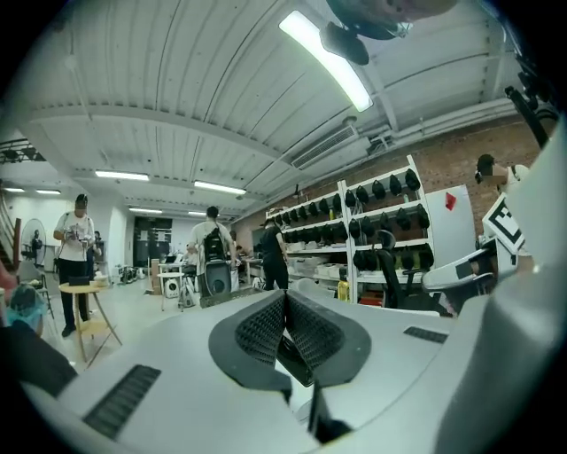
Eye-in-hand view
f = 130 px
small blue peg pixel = can't see any small blue peg
viewer distance to point (375,144) = 6.1 ft
point (356,124)-the yellow bottle closer to camera = the yellow bottle
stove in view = 0
